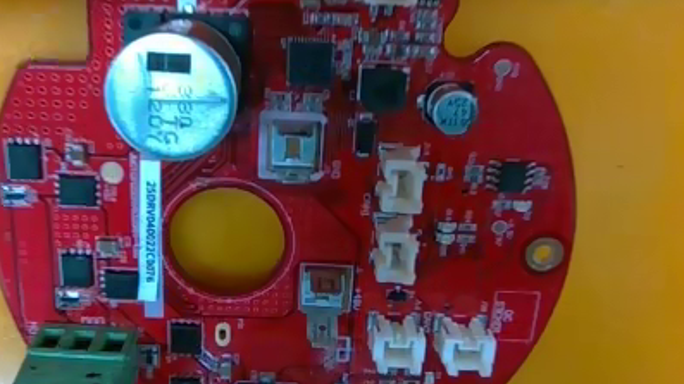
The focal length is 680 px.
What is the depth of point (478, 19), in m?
0.105
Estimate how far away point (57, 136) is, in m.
0.101
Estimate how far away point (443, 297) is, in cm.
11.3
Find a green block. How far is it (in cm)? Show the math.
Position in the image: (73, 371)
Opposite edges: (19, 369), (134, 379)
Span in the image = √((134 − 19)² + (379 − 369)²) = 115 px
True span ≈ 1.8 cm
Depth = focal length × true span / span in the image = 680 × 1.8 / 115 = 10.6 cm
